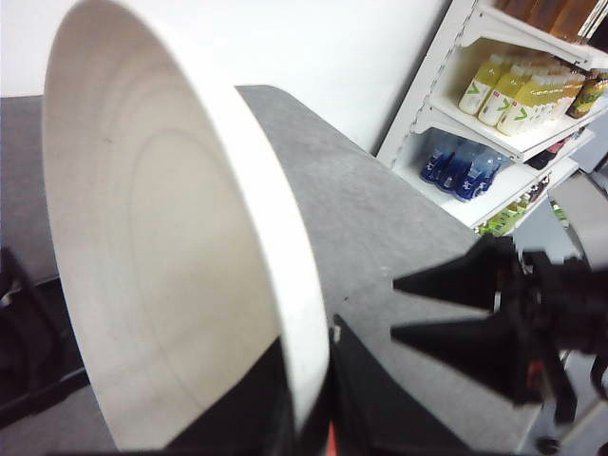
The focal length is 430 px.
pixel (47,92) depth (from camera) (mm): 189
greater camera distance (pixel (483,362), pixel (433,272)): pixel (433,272)
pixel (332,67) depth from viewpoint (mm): 1112
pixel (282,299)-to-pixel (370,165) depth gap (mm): 789
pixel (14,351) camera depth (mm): 326
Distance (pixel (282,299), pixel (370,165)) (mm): 810
